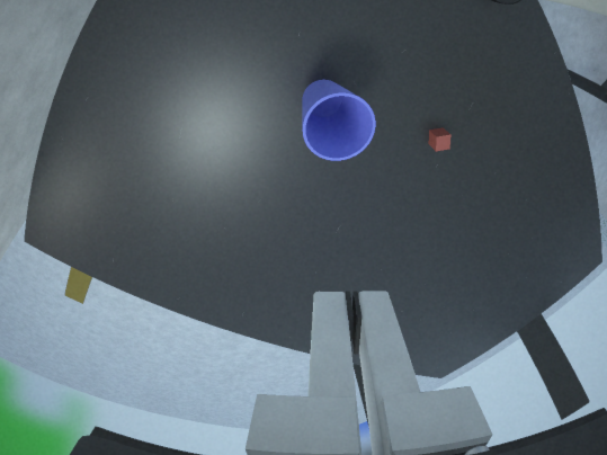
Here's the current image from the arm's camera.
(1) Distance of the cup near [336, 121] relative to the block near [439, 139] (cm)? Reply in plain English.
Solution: Looks like 15.7 centimetres.
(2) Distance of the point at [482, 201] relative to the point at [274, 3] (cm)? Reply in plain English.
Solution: Looks like 49.2 centimetres.
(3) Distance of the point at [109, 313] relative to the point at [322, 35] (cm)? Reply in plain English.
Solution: Looks like 233.3 centimetres.
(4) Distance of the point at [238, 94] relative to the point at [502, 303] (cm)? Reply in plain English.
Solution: Looks like 94.9 centimetres.
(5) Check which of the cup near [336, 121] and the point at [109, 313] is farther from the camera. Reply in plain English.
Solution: The point at [109, 313] is farther.
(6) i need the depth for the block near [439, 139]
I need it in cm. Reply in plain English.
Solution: Approximately 41.1 centimetres.
